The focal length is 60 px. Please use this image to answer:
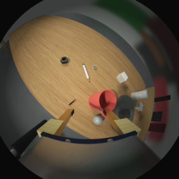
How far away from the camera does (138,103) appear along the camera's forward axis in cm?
37.9

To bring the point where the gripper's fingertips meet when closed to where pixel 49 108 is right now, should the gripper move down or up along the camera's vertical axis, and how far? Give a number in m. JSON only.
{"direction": "down", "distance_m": 0.025}

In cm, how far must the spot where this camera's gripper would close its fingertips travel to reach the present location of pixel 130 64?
58.3

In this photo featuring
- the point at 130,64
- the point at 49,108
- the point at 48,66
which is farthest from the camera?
the point at 130,64

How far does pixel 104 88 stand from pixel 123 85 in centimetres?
16.1

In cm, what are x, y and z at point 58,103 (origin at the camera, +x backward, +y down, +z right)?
(-22.4, 5.6, -12.1)

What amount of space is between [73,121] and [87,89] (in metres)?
0.152

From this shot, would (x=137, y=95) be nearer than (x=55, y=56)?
No

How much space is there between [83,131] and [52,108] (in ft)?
0.535

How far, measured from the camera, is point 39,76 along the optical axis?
0.211 metres

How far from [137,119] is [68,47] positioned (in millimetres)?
724

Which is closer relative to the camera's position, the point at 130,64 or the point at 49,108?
the point at 49,108

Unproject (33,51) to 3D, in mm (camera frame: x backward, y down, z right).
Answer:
(-207, -223, -329)

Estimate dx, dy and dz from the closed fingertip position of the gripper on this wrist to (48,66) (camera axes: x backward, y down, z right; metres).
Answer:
(-0.094, -0.159, -0.190)

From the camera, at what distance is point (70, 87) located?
253mm

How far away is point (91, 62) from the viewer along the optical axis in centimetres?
31.5

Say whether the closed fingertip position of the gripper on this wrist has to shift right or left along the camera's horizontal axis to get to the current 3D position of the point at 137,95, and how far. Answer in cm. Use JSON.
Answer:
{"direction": "right", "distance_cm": 31.0}

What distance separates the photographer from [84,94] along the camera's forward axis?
26.8 cm

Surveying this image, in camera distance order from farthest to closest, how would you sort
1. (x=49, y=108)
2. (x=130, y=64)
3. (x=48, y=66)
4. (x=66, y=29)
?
(x=130, y=64)
(x=66, y=29)
(x=48, y=66)
(x=49, y=108)

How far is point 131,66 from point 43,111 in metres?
1.332

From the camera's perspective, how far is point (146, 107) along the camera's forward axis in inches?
17.00

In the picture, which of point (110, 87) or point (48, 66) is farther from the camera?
point (110, 87)

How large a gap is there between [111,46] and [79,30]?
1.033 feet

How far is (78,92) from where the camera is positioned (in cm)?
26.0

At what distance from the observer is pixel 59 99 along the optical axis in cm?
22.8

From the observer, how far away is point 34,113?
710mm

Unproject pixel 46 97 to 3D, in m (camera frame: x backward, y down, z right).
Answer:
(-0.209, 0.034, -0.173)
